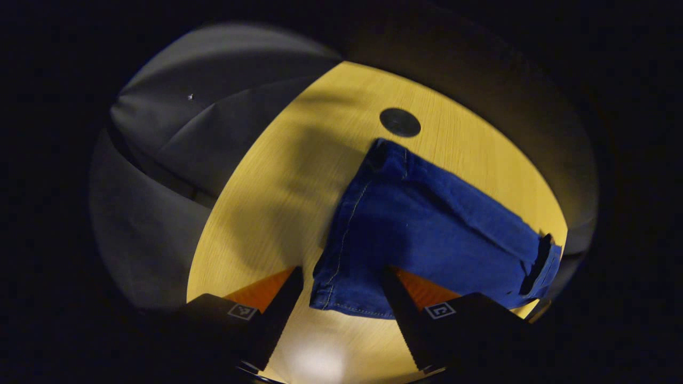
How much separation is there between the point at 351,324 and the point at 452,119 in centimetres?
35.8

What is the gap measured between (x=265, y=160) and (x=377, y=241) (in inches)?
6.33

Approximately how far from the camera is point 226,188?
17.2 centimetres

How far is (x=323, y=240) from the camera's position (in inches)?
6.51

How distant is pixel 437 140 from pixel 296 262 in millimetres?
246

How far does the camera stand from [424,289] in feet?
0.32

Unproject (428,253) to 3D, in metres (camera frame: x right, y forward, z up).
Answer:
(0.089, 0.160, -0.070)

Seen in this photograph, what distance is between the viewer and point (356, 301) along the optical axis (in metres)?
0.14

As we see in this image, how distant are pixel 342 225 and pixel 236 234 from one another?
120 millimetres

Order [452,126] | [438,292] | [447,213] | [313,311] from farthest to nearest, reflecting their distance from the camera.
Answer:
[452,126] → [447,213] → [313,311] → [438,292]

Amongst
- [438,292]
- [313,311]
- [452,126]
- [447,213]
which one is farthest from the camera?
[452,126]

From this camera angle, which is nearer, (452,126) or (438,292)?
(438,292)

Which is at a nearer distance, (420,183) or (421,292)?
(421,292)

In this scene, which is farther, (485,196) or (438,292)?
(485,196)

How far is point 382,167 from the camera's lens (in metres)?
0.18

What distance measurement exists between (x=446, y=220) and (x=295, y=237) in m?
0.17

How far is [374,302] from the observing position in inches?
5.63

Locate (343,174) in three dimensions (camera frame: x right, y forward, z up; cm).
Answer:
(-0.2, 18.4, 2.6)

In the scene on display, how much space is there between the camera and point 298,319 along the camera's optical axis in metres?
0.14

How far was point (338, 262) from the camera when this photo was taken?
0.509ft

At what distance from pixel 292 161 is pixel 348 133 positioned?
0.08 meters

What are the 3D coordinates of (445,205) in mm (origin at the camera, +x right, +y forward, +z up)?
(112, 171, -13)

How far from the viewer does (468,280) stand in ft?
0.50
